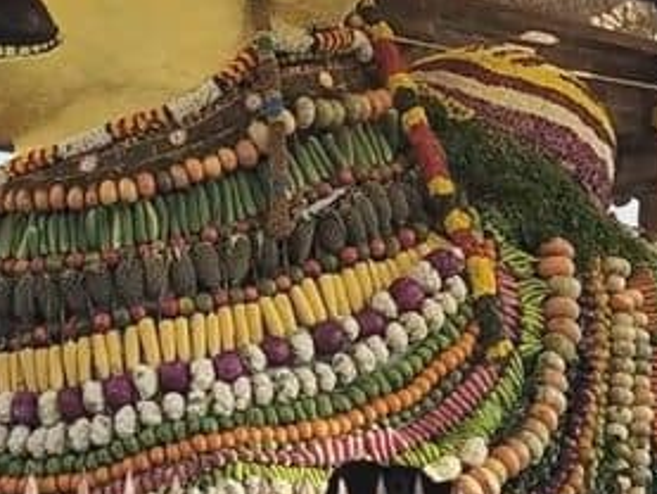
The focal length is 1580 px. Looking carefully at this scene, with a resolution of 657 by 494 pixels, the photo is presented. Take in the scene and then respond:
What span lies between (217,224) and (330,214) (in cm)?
24

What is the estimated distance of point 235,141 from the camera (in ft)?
11.0

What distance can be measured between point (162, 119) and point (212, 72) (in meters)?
0.17

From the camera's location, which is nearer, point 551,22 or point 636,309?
point 636,309

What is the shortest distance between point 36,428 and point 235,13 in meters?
1.02

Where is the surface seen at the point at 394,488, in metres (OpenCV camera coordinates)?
(0.13, 0.48, 3.19)

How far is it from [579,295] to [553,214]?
212mm

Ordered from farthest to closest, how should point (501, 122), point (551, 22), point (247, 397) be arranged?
point (551, 22), point (501, 122), point (247, 397)

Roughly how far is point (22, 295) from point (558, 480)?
47.0 inches

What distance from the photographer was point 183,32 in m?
3.45

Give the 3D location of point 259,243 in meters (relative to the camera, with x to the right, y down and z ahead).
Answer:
(-0.14, -0.01, 3.31)

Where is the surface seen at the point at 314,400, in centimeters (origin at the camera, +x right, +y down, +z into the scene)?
(-3, 31, 321)

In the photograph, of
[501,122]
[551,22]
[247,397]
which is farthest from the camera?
[551,22]

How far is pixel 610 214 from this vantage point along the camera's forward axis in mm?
3880

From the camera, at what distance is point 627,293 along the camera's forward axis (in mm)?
3656

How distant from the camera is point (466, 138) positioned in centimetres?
372

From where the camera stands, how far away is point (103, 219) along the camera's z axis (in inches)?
130

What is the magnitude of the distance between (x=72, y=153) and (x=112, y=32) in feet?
0.91

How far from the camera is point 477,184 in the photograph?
369cm

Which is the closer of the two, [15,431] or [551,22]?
[15,431]

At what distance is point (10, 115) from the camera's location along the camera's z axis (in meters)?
3.41

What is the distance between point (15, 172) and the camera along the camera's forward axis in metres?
3.40

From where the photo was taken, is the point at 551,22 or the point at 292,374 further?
the point at 551,22
